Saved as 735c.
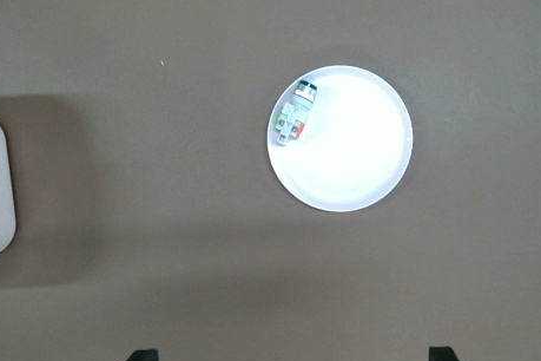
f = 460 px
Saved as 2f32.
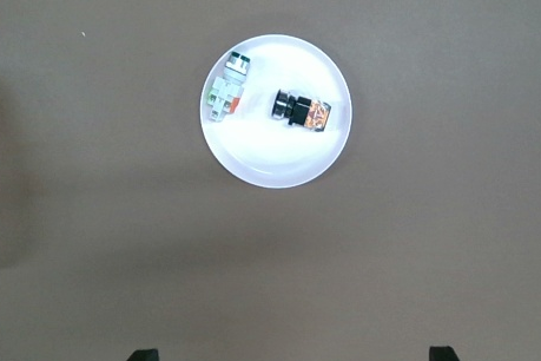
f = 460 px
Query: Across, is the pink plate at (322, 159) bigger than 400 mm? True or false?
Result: false
